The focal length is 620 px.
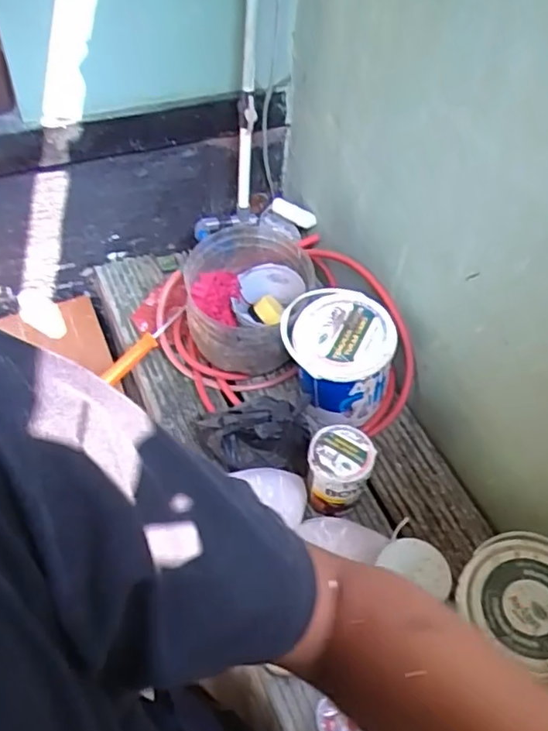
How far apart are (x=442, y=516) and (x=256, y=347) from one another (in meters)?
0.472

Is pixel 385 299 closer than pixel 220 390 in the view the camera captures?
Yes

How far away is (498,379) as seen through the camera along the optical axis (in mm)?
1000

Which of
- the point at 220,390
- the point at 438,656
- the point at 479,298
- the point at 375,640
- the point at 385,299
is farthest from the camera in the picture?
the point at 220,390

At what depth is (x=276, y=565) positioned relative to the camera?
30.0 centimetres

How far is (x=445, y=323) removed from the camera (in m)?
1.087

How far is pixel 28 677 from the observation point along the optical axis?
202mm

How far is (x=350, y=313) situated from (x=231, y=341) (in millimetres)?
233

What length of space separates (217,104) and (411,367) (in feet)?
2.177

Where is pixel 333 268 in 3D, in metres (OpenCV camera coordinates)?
(0.131, -0.212, 1.351)

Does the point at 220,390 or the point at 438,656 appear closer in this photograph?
the point at 438,656

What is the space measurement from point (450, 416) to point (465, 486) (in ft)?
0.451

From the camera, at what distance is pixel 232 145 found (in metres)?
1.398

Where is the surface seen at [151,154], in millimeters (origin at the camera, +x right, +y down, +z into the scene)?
(-260, -446, 1314)

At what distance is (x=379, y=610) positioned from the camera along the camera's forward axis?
30.8cm

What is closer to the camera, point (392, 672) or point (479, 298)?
point (392, 672)

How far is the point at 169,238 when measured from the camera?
4.958 feet

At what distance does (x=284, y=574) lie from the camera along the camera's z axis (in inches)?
11.87

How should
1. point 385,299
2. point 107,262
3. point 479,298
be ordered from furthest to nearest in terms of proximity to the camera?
point 107,262 → point 385,299 → point 479,298

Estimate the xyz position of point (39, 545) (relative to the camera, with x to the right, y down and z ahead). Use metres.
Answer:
(-0.074, 0.057, 0.196)

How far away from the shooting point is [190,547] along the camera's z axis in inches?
10.09

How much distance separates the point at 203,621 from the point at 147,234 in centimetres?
132.0

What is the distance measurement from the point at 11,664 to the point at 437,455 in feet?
3.631
